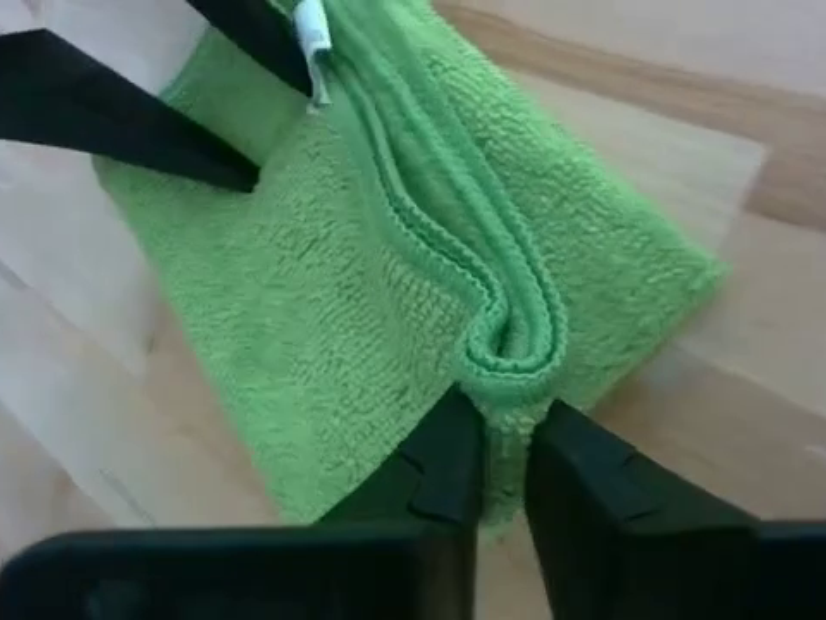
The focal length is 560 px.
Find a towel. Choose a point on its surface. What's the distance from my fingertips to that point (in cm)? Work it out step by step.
Where the fingertips would meet: at (509, 401), depth ≈ 10.9 cm
Towel: at (436, 255), depth ≈ 11.5 cm
Ahead = object depth - fingertip depth = 11.5 - 10.9 = 0.6 cm
Right of the fingertips ≈ -1.4 cm
Down from the fingertips ≈ -2.9 cm
Straight-line distance = √(ahead² + right² + down²) = √(0.6² + (-1.4)² + (-2.9)²) = 3.3 cm
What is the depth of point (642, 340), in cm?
11.3
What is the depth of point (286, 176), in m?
0.149
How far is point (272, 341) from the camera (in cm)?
14.8
